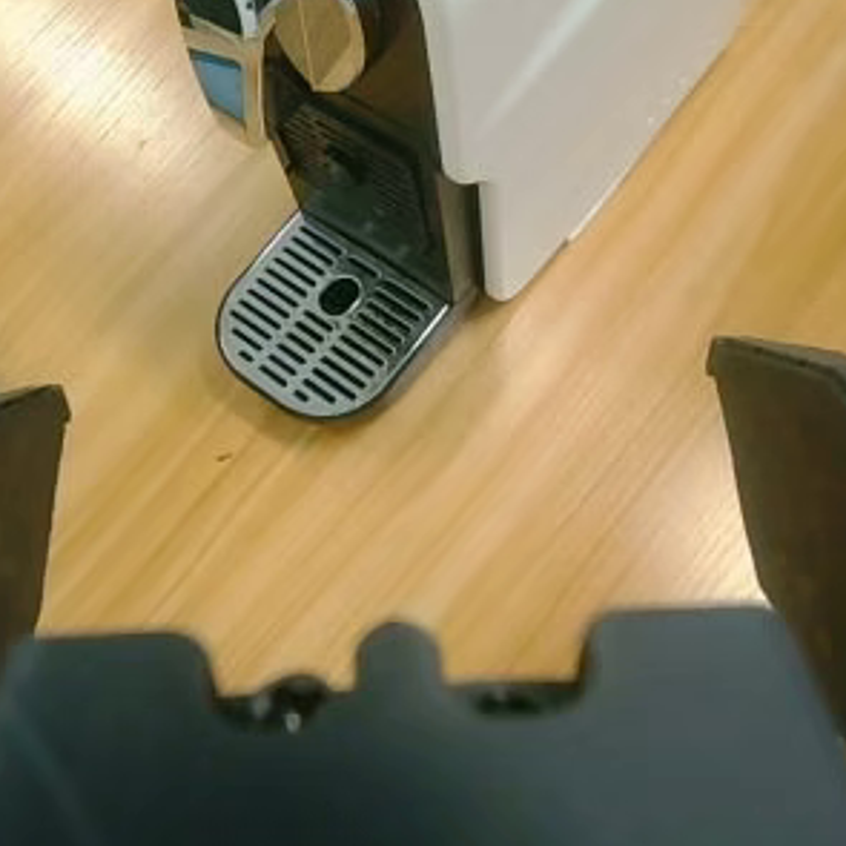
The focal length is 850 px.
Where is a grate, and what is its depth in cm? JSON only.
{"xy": [325, 322], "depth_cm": 35.1}
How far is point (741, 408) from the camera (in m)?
0.116
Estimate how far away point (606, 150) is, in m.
0.341
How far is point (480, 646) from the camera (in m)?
0.326
